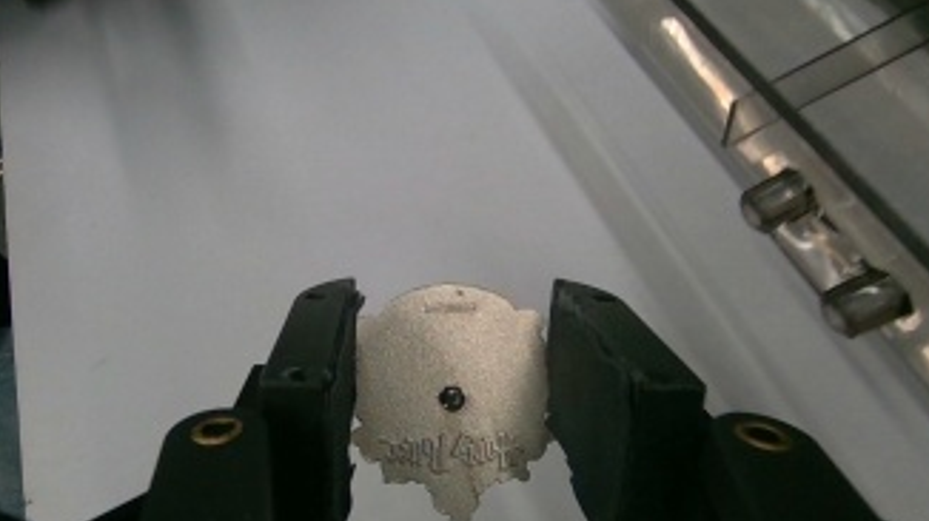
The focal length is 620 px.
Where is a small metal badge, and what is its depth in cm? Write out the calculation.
Pixel: (451, 348)
Edge pixels: (445, 513), (459, 285)
Span in pixels = √((459 - 445)² + (513 - 285)²) = 228 px
True span ≈ 3.3 cm
Distance = focal length × true span / span in pixels = 620 × 3.3 / 228 = 9.0 cm
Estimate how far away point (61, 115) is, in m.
0.258
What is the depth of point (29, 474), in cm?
19.4
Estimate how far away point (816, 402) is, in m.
0.147
